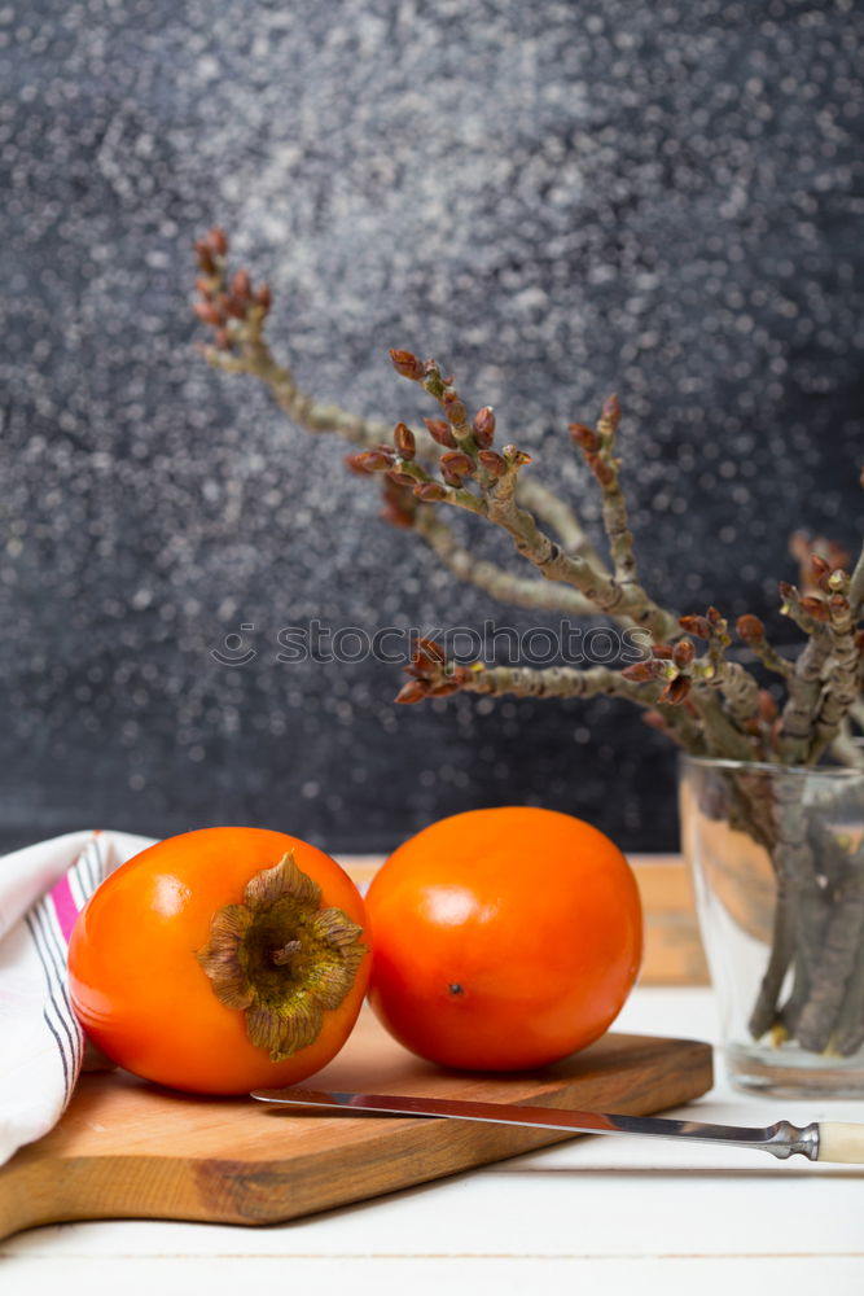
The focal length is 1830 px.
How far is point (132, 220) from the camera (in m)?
0.72
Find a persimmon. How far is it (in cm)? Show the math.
Position in the image: (222, 960)
Opposite edges: (71, 986), (367, 935)
Apparent size = √((367 - 71)² + (986 - 935)²) = 300 px
Actual size ≈ 7.8 cm
Depth = focal length · actual size / apparent size = 1830 · 7.8 / 300 = 47.6 cm
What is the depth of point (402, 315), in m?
0.72
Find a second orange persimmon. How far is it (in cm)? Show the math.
Position in the image: (504, 938)
Opposite edges: (369, 1001), (634, 879)
Apparent size = √((634 - 369)² + (1001 - 879)²) = 292 px
Actual size ≈ 8.0 cm
Depth = focal length · actual size / apparent size = 1830 · 8.0 / 292 = 50.1 cm
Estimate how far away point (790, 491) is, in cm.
72.4
